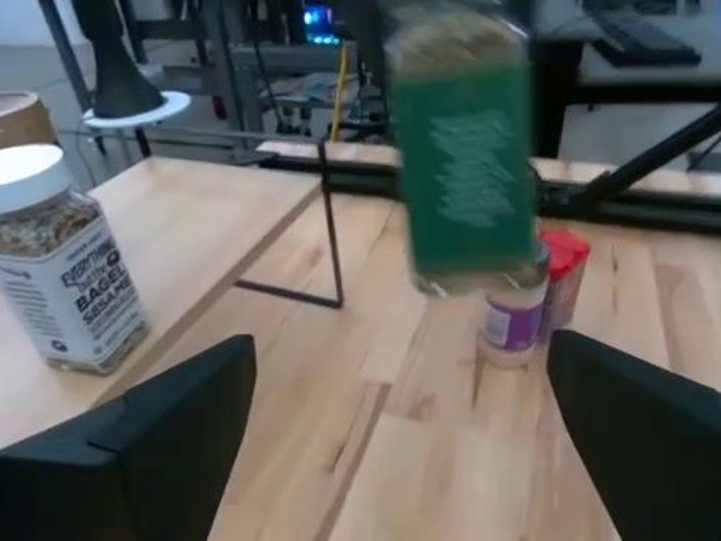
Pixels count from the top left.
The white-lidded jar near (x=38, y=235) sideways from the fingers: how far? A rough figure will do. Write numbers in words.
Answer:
Left by fifteen centimetres
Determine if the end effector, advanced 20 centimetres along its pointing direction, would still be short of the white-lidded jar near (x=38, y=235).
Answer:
No
